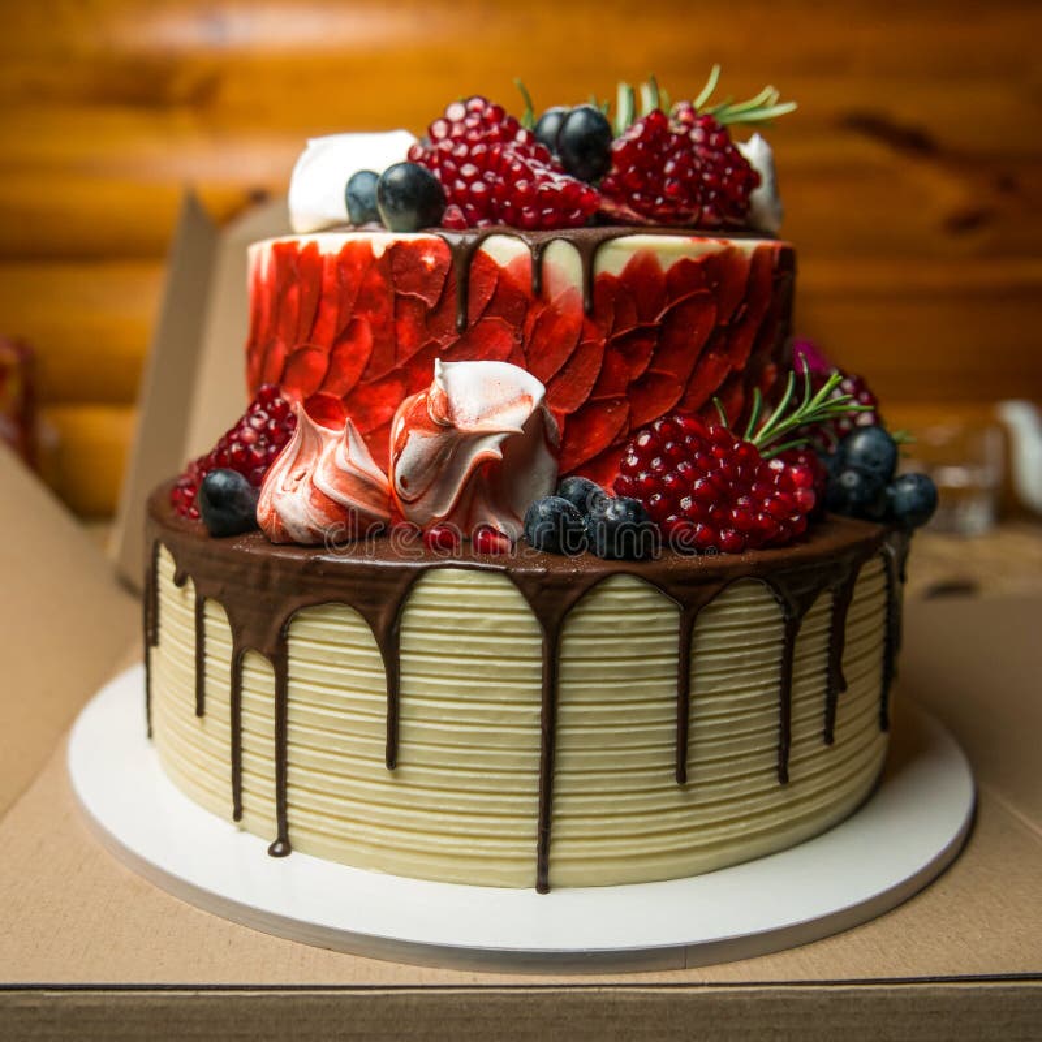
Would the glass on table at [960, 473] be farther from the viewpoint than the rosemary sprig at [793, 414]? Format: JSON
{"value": true}

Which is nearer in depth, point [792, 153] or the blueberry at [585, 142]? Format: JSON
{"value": "blueberry at [585, 142]"}

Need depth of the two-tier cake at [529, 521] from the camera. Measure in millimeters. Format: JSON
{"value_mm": 408}

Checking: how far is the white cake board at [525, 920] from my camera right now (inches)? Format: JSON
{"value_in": 15}

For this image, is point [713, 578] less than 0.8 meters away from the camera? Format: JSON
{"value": true}

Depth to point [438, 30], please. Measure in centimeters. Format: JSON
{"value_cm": 77}

